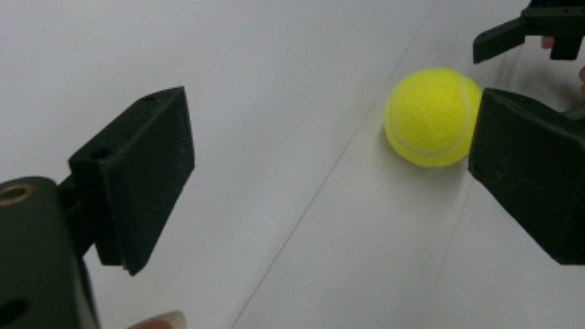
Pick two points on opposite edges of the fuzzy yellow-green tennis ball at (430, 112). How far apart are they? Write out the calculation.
Physical size ≈ 6.2 cm
Edges: (420, 164), (440, 68)
Size in pixels = sqrt((440 - 420)^2 + (164 - 68)^2) = 98 px
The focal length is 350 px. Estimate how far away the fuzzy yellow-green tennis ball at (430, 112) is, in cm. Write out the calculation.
Distance from the camera = focal length * physical size / size in pixels = 350 * 6.2 / 98 = 22.1 cm
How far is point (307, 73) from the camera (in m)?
0.28
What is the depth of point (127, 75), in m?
0.26
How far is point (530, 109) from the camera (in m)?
0.08
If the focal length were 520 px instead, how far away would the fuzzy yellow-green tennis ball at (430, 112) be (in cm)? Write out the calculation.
Distance from the camera = focal length * physical size / size in pixels = 520 * 6.2 / 98 = 32.9 cm
